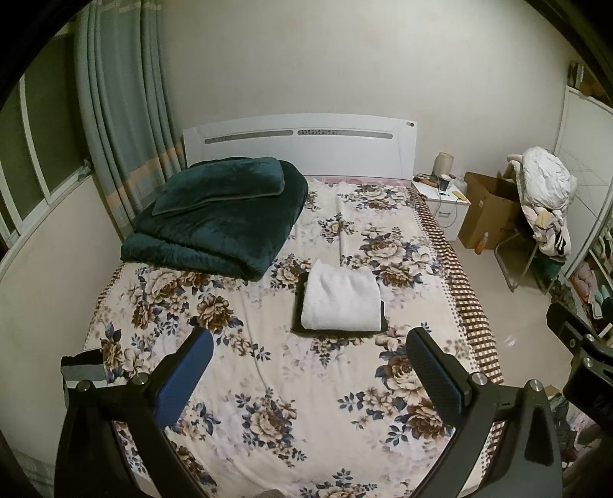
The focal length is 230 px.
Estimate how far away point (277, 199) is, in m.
1.063
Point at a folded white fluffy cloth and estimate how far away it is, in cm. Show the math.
Pixel: (341, 303)
Endpoints: (304, 294), (380, 296)
Size in pixels = √((380 - 304)² + (296 - 294)²) = 76 px
Physical size ≈ 24.1 cm
Distance from the camera = focal length × physical size / size in pixels = 230 × 24.1 / 76 = 72.9 cm
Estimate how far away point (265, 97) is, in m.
1.293
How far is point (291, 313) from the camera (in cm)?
79.2
